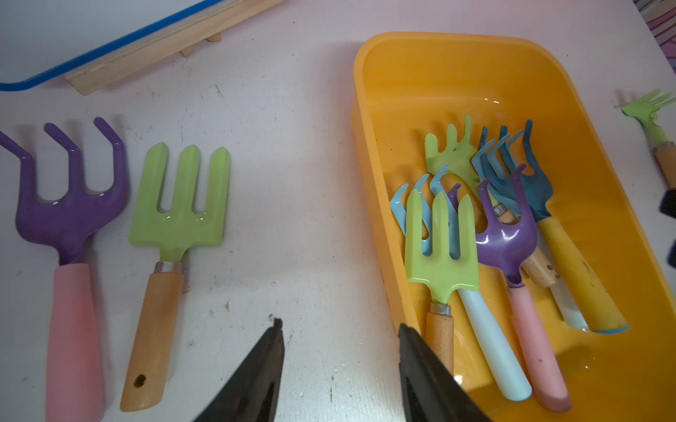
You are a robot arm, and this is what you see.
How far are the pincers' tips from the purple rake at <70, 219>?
~229mm.
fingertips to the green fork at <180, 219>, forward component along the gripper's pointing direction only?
~112mm.
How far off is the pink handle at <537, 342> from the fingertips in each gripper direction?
Right by 182mm, down by 112mm, forward by 78mm.
